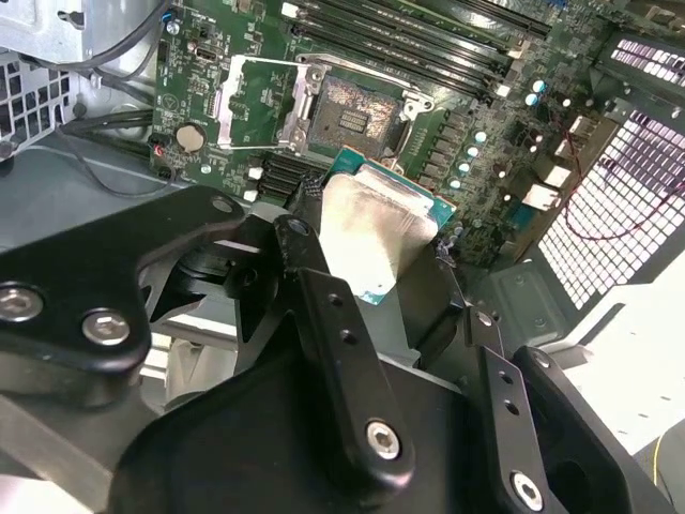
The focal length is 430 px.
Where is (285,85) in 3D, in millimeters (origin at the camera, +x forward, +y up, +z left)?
(300, 120, 39)

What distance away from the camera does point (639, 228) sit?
0.781ft

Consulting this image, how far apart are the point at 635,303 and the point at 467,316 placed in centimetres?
17.2

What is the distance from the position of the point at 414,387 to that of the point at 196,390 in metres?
0.36

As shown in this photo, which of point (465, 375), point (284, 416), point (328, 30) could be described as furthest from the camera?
point (328, 30)

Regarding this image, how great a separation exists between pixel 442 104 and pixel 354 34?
0.08 metres

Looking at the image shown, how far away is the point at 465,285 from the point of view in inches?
13.85

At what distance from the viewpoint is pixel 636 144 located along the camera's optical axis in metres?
0.26

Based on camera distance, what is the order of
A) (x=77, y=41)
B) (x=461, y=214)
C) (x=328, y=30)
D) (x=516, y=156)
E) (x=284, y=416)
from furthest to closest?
(x=461, y=214) > (x=516, y=156) > (x=328, y=30) > (x=77, y=41) > (x=284, y=416)

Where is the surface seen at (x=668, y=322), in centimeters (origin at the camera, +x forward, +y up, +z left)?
(42.9, -6.9, -33.5)

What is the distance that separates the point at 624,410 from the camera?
1.687 ft

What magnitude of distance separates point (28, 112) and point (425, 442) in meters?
0.32

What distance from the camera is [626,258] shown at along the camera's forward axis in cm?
24.2

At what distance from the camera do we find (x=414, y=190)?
0.463 feet

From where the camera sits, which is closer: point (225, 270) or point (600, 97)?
point (225, 270)

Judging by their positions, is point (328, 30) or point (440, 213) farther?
point (328, 30)

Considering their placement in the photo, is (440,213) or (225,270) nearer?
(225,270)

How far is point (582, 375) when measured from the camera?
25.8cm

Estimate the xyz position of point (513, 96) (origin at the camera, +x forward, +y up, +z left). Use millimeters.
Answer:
(300, 112, -123)

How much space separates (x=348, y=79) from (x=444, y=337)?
228mm

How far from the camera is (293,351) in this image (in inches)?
3.11

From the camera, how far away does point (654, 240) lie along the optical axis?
0.23m

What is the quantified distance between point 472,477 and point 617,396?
544 millimetres
